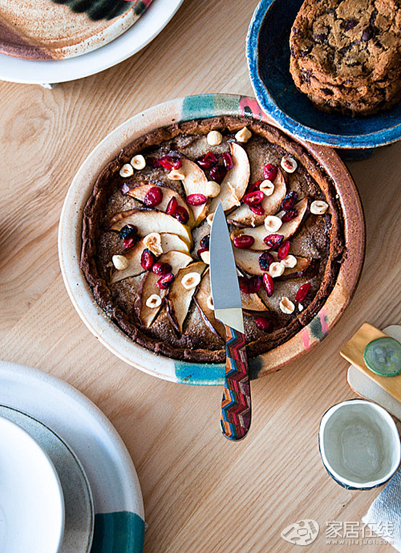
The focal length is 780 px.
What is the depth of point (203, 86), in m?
0.778
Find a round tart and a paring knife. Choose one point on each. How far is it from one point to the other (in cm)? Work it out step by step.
Round tart: at (178, 228), depth ~ 71.9 cm
Paring knife: at (233, 329), depth ~ 67.1 cm
Gap in the image plane ~ 10.2 cm
Depth gap = 71.9 - 67.1 = 4.8 cm
Distance = sqrt(gap in the image plane**2 + depth gap**2) = sqrt(10.2**2 + 4.8**2) = 11.3 cm
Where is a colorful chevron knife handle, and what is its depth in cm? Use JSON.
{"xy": [235, 388], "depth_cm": 66.5}
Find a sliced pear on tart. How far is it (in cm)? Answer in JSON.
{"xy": [151, 223], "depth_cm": 72.3}
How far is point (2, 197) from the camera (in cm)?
78.6
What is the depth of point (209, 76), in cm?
77.9
